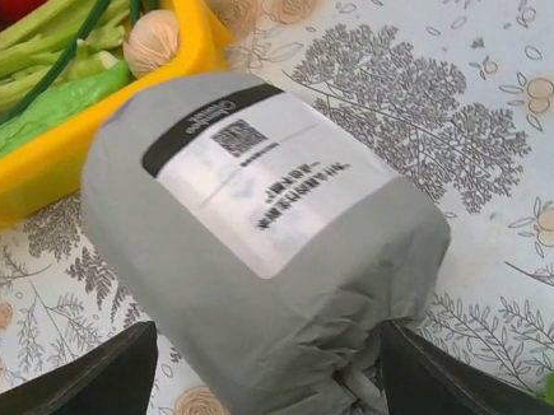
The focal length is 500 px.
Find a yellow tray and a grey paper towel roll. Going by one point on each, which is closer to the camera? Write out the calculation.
Yellow tray: pixel (40, 172), depth ≈ 27.3 cm
Grey paper towel roll: pixel (266, 239), depth ≈ 14.7 cm
Depths: 14.7 < 27.3
Closer to the camera: grey paper towel roll
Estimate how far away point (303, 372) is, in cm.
15.3
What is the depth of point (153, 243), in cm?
16.7
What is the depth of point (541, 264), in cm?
20.9
